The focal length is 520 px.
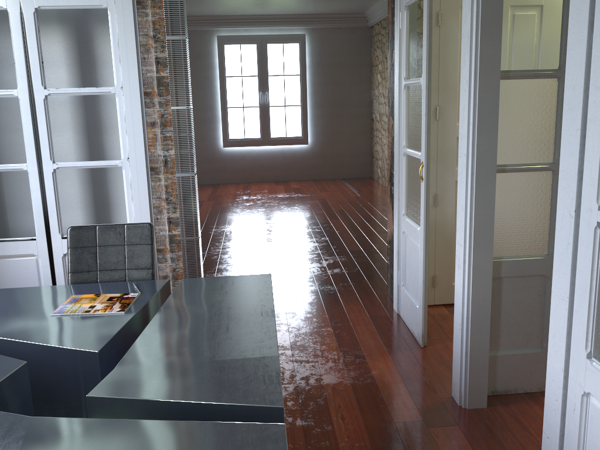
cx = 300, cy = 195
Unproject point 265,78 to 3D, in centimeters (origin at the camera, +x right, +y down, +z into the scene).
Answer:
(-63, -212, 937)

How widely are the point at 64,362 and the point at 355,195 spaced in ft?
21.4

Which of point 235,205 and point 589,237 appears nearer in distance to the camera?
point 589,237

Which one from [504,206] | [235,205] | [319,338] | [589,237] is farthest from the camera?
[235,205]

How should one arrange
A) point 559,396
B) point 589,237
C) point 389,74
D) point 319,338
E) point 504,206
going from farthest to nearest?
point 389,74 > point 319,338 > point 504,206 > point 559,396 > point 589,237

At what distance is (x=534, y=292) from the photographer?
8.47 feet

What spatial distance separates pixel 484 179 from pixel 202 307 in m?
1.37

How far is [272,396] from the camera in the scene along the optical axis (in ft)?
4.99

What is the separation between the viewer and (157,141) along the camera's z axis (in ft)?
10.2

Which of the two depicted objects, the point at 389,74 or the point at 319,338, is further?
the point at 389,74

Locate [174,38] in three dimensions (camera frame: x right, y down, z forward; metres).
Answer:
(-0.72, -0.90, 2.97)

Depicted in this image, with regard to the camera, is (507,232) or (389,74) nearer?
(507,232)

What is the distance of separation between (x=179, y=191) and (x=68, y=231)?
0.72 meters

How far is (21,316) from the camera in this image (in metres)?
2.16

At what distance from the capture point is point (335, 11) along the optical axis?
9.01 meters

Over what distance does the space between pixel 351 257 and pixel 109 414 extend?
362 cm

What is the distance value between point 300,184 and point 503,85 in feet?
23.1

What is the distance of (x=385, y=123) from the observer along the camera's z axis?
345 inches

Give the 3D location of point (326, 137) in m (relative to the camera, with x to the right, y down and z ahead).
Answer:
(0.49, -1.09, 9.79)

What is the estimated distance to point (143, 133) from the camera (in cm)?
308

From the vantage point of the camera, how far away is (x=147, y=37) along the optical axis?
2994mm

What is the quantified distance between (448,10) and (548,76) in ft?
4.08

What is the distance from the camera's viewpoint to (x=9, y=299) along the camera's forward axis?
92.4 inches
